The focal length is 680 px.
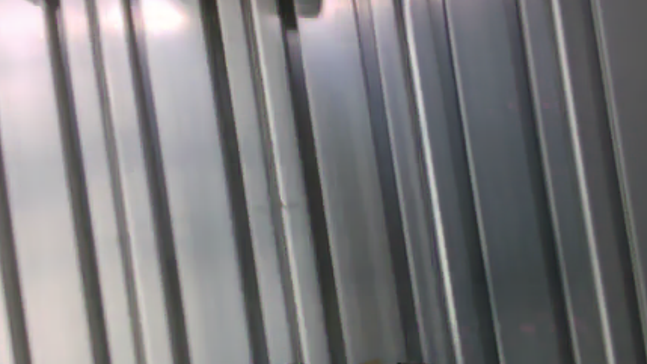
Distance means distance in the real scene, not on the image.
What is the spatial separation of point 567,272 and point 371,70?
0.124 metres

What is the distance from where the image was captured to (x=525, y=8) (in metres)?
0.298

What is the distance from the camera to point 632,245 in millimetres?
295

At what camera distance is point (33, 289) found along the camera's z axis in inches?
12.00

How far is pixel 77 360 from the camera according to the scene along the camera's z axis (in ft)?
0.999

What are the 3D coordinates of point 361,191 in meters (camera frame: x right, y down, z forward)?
(0.017, 0.004, 0.300)

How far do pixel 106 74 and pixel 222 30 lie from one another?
0.177ft

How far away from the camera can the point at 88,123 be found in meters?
0.305

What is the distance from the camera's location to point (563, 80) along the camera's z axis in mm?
297

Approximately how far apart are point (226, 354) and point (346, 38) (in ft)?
0.487

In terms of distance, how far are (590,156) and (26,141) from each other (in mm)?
247

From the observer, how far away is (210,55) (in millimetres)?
304

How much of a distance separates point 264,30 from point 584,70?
14.2 cm

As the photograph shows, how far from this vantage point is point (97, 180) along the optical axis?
30.5 cm

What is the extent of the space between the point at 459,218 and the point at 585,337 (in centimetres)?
7.7

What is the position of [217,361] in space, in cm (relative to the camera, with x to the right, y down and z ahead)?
(-4.6, 7.9, 30.2)

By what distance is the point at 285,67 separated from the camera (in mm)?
302

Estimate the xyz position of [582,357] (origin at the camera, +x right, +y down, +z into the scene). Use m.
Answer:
(0.114, 0.077, 0.295)
